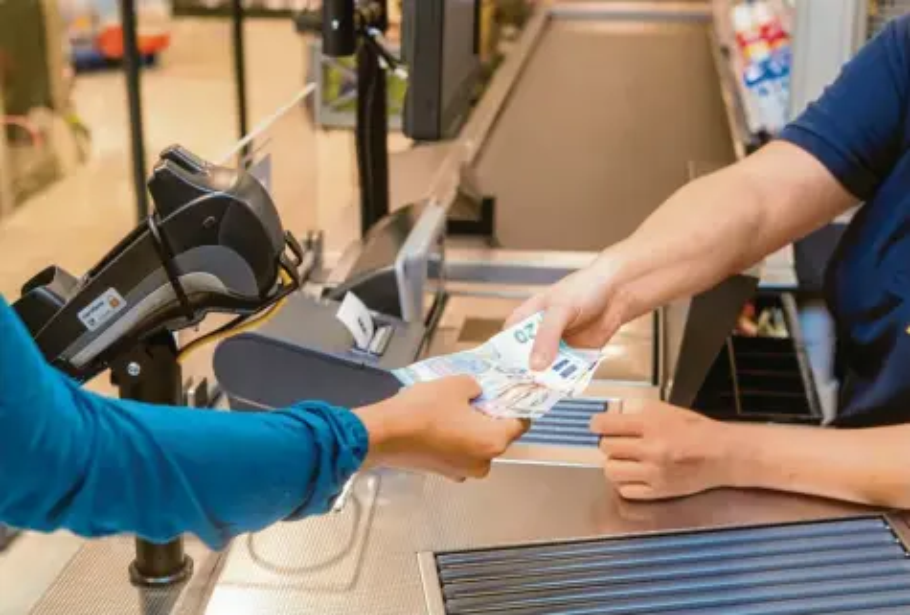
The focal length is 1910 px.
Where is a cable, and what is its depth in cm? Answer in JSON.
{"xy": [236, 324], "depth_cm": 124.9}
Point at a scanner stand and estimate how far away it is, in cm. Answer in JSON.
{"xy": [154, 389], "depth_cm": 125.6}
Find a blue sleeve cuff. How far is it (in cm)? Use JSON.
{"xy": [343, 455], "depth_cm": 110.7}
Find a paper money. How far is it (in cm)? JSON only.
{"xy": [512, 372], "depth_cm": 144.5}
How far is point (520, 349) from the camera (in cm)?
152.4
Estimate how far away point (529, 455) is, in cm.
156.2
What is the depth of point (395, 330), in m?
1.70
